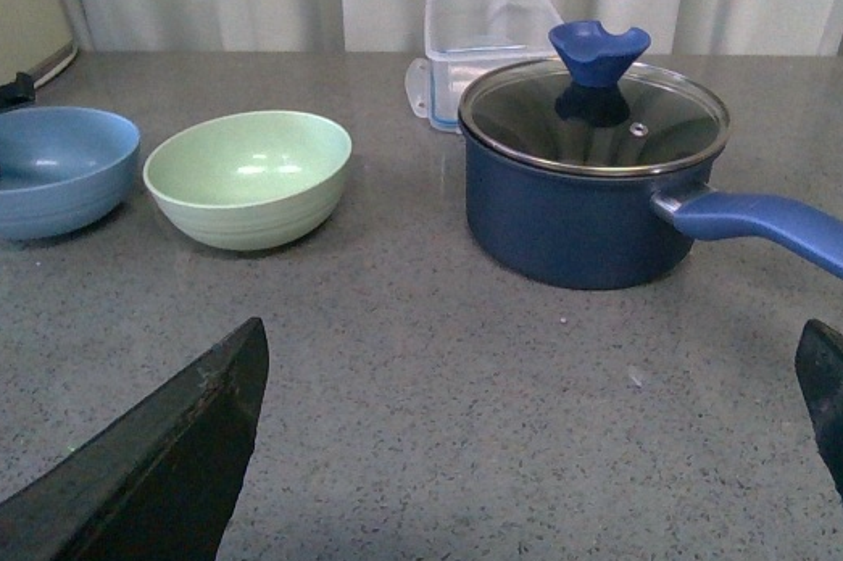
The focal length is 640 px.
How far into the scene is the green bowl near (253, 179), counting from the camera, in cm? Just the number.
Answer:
49
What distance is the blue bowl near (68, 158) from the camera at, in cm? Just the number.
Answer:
50
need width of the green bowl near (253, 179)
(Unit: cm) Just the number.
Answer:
12
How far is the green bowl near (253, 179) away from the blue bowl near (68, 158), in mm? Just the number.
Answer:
153
